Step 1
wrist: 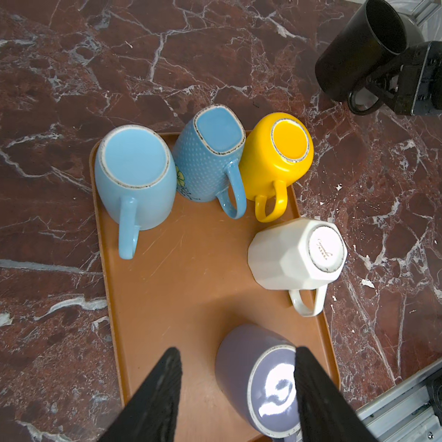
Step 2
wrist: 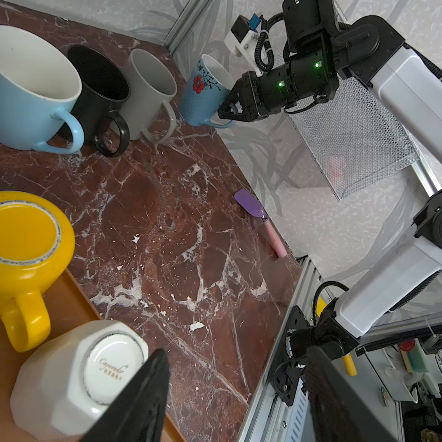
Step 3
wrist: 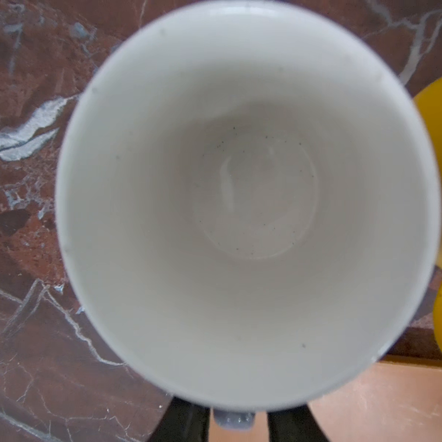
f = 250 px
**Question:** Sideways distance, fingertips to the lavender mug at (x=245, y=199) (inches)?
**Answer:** 0.2 inches right

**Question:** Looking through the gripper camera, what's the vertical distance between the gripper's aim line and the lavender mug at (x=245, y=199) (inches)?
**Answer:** 1.4 inches up

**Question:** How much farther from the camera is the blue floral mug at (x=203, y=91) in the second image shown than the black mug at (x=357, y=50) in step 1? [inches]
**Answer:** 4.6 inches

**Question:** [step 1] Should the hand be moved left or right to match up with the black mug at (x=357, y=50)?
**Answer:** Right

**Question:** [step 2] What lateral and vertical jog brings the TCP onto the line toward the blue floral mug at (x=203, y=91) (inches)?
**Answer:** 2.2 inches left, 3.2 inches up

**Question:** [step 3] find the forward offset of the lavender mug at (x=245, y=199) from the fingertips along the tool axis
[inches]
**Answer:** About 2.5 inches

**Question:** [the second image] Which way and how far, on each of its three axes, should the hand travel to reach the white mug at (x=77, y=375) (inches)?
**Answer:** 4.3 inches left, 3.1 inches down, 1.9 inches forward

